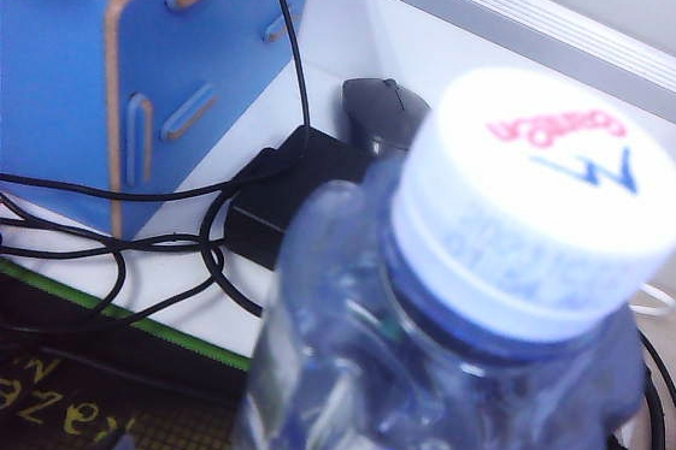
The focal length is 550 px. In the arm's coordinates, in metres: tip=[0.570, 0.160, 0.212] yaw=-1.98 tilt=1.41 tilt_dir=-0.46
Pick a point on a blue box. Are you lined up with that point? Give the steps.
Blue box: at (145, 59)
Where the gripper would land if it went straight down: below the image
Error right in the image ≈ -0.079 m
Error up in the image ≈ 0.134 m
Image right, in the arm's axes = (cos(yaw), sin(yaw)) = (cos(-1.98), sin(-1.98)) = (-0.398, -0.917)
Image up, in the arm's axes = (-sin(yaw), cos(yaw)) = (0.917, -0.398)
Move = error right · image right + error up · image up = -0.079 · (-0.398, -0.917) + 0.134 · (0.917, -0.398) = (0.154, 0.019) m
Goal = tip + move = (0.570, 0.160) + (0.154, 0.019) = (0.724, 0.179) m
Distance to move = √(0.154² + 0.019²) = 0.155 m
Lined up (within 0.02 m)? 0.155 ≥ 0.02, so no
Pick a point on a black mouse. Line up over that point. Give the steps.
Black mouse: at (383, 112)
Where the gripper would land if it went straight down: below the image
Error right in the image ≈ 0.025 m
Error up in the image ≈ 0.249 m
Image right, in the arm's axes = (cos(yaw), sin(yaw)) = (cos(-1.98), sin(-1.98)) = (-0.398, -0.917)
Image up, in the arm's axes = (-sin(yaw), cos(yaw)) = (0.917, -0.398)
Move = error right · image right + error up · image up = 0.025 · (-0.398, -0.917) + 0.249 · (0.917, -0.398) = (0.218, -0.122) m
Goal = tip + move = (0.570, 0.160) + (0.218, -0.122) = (0.788, 0.038) m
Distance to move = √(0.218² + (-0.122)²) = 0.250 m
Lined up already (within 0.02 m)? 0.250 ≥ 0.02, so no
